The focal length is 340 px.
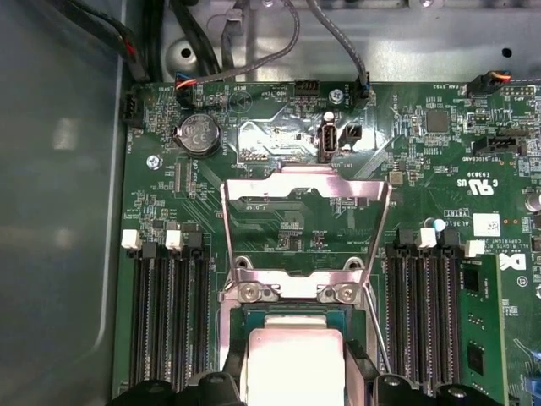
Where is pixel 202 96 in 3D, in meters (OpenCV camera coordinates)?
(-0.036, -0.059, 0.177)

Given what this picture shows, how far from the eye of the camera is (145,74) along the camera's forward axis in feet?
0.567

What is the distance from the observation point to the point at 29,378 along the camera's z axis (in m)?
0.113

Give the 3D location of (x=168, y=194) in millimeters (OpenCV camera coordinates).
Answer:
(-53, -7, 172)

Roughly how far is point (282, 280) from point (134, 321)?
0.247 feet

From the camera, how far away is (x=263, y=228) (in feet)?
0.552

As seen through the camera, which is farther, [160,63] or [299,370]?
[160,63]

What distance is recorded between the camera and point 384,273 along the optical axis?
0.162 metres

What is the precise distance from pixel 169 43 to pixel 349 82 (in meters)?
0.109

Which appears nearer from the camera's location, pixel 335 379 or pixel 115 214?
pixel 335 379

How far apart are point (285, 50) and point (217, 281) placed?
4.56 inches

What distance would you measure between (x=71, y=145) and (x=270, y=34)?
0.126 m

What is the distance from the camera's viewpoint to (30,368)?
0.372 ft

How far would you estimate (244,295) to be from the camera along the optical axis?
0.521 ft

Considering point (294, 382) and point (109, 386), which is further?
point (109, 386)

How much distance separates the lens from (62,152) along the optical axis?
0.424ft

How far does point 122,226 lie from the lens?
6.71 inches
